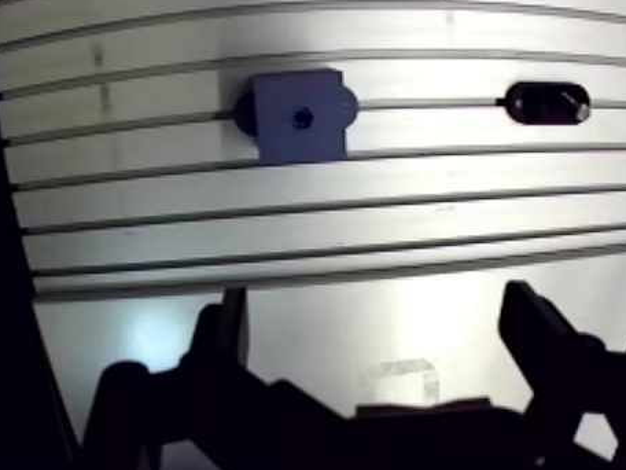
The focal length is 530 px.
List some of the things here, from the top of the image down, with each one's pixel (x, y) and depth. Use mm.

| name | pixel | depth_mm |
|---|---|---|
| black oval part | [527, 103] | 489 |
| blue plastic block | [293, 117] | 432 |

